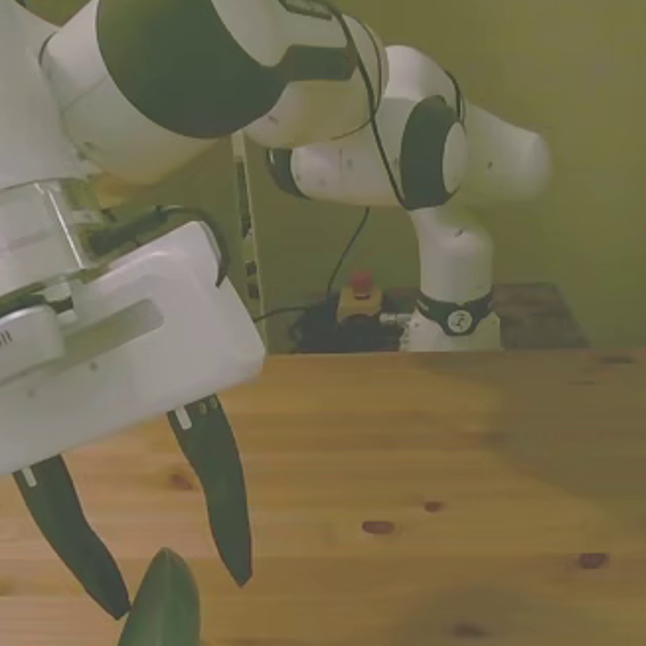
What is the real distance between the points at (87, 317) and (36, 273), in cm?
3.1
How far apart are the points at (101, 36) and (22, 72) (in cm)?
4.4
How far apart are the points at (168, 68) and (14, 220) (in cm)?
10.5
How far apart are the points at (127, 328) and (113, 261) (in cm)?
3.6
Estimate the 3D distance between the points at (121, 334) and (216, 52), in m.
0.146
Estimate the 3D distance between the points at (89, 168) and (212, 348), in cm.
14.8
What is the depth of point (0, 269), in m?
0.362
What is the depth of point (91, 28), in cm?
39.3
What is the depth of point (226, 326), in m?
0.363
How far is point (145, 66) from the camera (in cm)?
38.0
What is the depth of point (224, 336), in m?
0.361
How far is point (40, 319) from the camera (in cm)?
37.7
